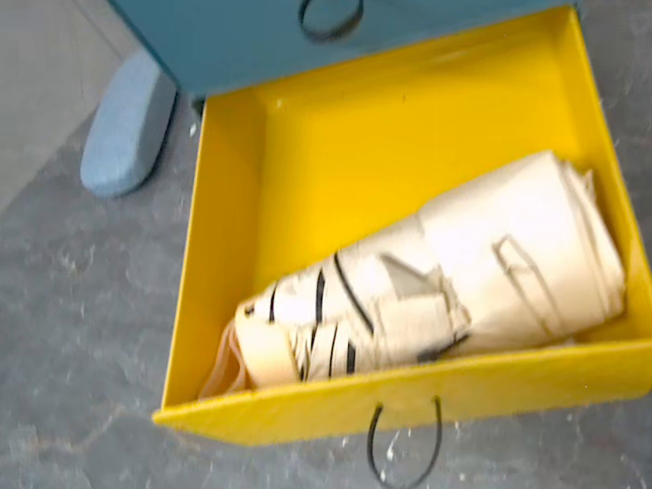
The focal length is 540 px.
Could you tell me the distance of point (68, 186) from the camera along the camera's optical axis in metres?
0.56

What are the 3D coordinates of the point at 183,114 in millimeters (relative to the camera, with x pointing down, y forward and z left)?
(-116, 545, 131)

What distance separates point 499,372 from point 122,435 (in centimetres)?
28.9

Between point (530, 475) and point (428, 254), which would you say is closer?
point (428, 254)

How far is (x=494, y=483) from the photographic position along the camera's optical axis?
0.28 metres

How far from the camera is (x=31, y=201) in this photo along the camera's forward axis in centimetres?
56.6

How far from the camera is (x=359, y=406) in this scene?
0.22 metres

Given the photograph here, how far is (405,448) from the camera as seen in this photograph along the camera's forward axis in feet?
0.99

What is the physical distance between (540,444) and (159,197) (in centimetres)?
36.2

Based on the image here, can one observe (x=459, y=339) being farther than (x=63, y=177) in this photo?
No

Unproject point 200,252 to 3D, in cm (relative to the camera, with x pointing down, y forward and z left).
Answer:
(0.3, 26.7, 5.7)

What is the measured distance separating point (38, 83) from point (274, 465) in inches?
19.17

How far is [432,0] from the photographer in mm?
220

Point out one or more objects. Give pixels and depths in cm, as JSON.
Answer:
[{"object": "cream umbrella", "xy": [456, 272], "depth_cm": 20.4}]

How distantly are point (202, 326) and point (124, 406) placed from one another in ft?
0.57

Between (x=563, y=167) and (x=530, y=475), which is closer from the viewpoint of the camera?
(x=563, y=167)

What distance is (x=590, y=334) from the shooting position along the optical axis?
0.21 m

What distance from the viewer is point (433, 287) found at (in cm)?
20.6
